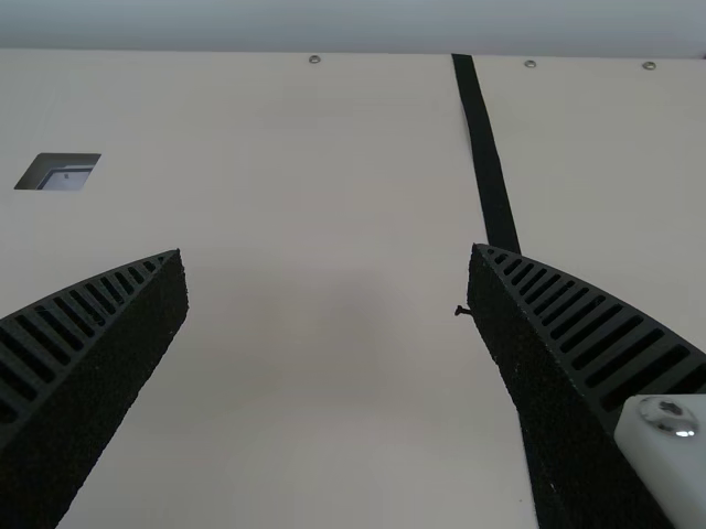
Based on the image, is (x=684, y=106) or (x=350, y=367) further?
(x=684, y=106)

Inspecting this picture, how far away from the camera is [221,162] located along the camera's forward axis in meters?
0.411

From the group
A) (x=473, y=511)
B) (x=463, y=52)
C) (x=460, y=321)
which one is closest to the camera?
(x=473, y=511)

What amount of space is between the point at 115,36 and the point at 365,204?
0.460m

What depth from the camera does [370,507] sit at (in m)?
0.239

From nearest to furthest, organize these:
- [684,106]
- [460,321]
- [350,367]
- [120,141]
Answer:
[350,367]
[460,321]
[120,141]
[684,106]

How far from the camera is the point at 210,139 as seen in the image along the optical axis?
0.432 m

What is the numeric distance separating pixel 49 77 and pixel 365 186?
41.1cm

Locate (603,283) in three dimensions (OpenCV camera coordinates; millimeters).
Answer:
(191, 15, 328)

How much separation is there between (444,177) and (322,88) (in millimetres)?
188

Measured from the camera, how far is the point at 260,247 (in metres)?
0.349

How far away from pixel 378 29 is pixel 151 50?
12.14 inches

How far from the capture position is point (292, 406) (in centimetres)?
27.3

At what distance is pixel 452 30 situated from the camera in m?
0.555

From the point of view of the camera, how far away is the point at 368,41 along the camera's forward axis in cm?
56.9

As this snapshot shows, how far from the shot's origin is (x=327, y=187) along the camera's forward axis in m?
0.390

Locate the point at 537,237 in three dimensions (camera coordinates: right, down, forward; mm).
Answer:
(151, -22, 355)

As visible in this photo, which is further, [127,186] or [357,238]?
[127,186]

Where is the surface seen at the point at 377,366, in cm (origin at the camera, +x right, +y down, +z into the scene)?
(1.6, 6.8, 28.9)

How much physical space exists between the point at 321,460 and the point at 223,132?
330mm

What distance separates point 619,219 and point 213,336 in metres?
0.343

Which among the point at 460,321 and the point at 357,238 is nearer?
the point at 460,321

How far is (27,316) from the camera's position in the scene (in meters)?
0.082
